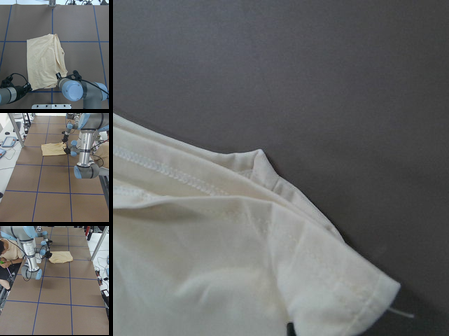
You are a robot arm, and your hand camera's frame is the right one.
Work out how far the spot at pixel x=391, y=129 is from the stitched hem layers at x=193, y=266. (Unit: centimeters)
14.4 centimeters
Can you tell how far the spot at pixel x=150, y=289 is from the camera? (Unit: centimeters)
20.9 centimeters
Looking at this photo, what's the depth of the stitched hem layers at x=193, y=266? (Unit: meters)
0.204 meters
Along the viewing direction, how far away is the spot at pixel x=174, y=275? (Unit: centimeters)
20.6 centimeters
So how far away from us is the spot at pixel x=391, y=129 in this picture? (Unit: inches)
7.0 inches
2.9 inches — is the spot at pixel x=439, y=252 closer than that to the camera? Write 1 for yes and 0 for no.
0
